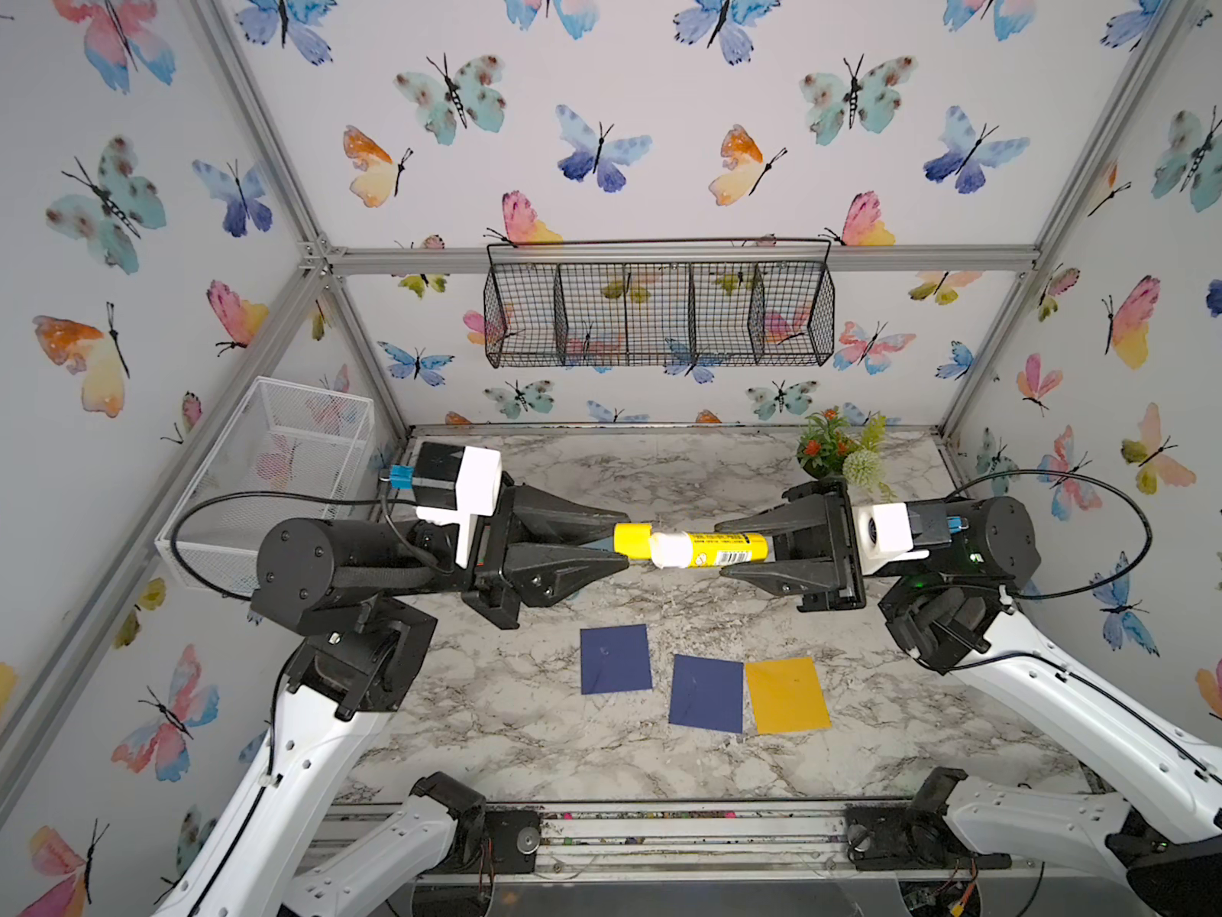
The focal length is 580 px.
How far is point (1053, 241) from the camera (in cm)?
91.8
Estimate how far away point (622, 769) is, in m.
0.816
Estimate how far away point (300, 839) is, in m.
0.396
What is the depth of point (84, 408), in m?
0.594
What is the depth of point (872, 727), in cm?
85.2
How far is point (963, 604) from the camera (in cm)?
45.2
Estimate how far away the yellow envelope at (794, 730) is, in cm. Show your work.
Opposite edges: (759, 734), (830, 727)
True span ≈ 10.8 cm
Span in pixels = √((830 - 759)² + (734 - 727)²) = 71 px
Distance from the camera = focal length · true span / span in pixels = 580 · 10.8 / 71 = 88.2 cm
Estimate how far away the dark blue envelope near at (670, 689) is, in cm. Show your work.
Opposite edges: (667, 724), (674, 654)
True span ≈ 10.7 cm
Span in pixels = √((674 - 667)² + (724 - 654)²) = 70 px
Distance from the camera = focal length · true span / span in pixels = 580 · 10.7 / 70 = 88.7 cm
